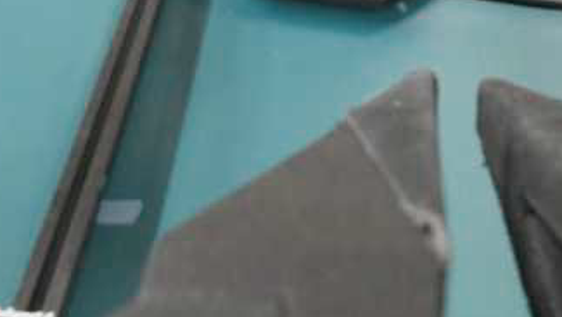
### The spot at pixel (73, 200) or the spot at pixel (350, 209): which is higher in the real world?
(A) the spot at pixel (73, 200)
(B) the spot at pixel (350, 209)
B

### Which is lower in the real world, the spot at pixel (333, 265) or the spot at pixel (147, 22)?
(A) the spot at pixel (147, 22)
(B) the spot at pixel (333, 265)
A

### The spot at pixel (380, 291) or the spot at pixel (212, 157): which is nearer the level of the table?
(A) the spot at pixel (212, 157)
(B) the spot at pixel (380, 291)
A

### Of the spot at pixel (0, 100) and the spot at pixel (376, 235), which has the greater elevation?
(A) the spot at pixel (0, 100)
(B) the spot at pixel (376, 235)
B

